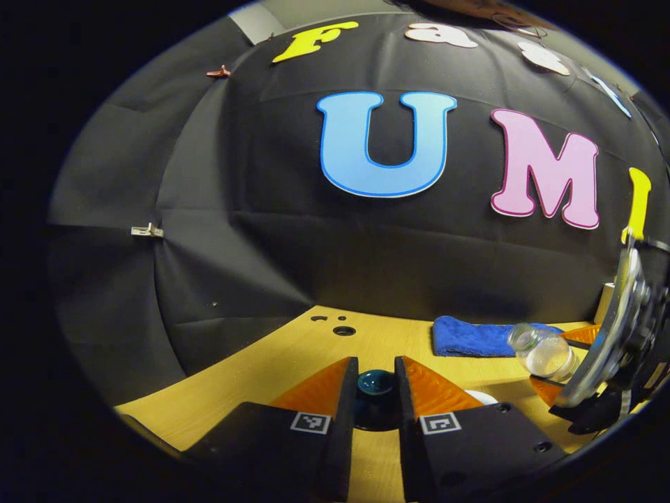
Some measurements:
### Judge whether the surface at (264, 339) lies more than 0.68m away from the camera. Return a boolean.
False

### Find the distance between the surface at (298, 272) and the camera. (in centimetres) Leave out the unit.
63.2

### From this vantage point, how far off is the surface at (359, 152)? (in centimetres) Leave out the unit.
45.0

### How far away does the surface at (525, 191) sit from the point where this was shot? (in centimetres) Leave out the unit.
34.2

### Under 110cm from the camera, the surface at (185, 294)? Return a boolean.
True

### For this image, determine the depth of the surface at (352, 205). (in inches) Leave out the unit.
19.6

